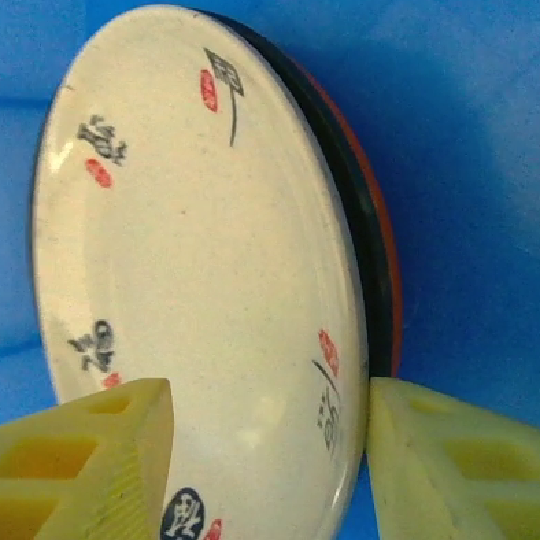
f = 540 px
For the part of the black plate seen at x=367, y=226 to be deleted by the crop, which half of the frame should be trimmed off, left or right?
=> right
Is a small rightward camera yaw a good way to centre the black plate seen at x=367, y=226?
=> yes
If a pan meant to centre the orange plate seen at x=391, y=295 went the right way but far too far, which edge of the view would the orange plate seen at x=391, y=295 drift toward, left or right?
=> left
Compared with the left side of the image, does the right side show less or more of the orange plate seen at x=391, y=295?
=> more
